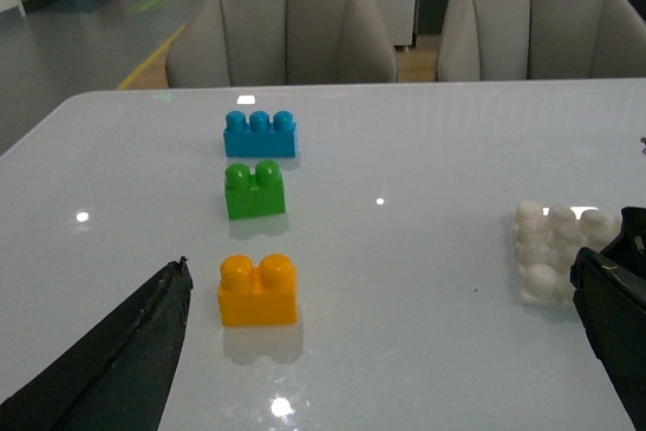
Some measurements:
Say whether the block seen at 256,295 is left of the gripper.
A) No
B) Yes
B
how far is the block seen at 256,295 in front of gripper along the direction its pointing
A) 324 mm
B) 541 mm
C) 194 mm
C
